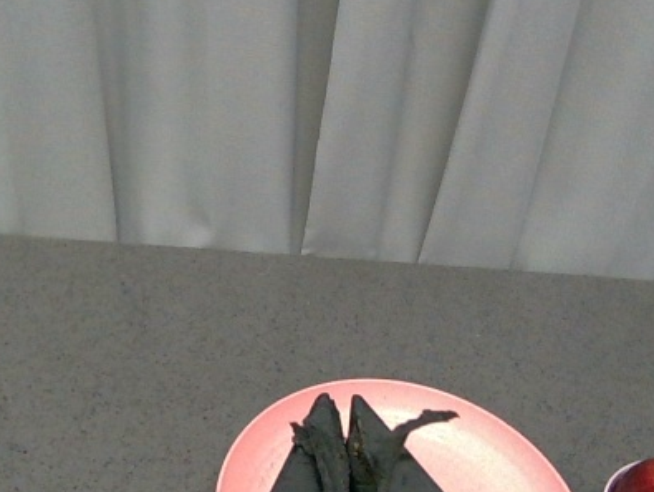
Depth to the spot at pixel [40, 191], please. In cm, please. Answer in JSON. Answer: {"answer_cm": 67.3}
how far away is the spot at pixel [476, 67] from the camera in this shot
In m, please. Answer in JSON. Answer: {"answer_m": 0.613}
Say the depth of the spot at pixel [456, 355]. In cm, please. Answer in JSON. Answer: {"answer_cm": 59.2}
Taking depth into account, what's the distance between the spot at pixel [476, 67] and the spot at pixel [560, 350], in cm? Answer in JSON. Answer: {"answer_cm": 26.7}
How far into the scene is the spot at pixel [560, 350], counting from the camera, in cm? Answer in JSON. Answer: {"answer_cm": 61.7}
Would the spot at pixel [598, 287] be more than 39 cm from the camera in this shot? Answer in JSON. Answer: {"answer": true}
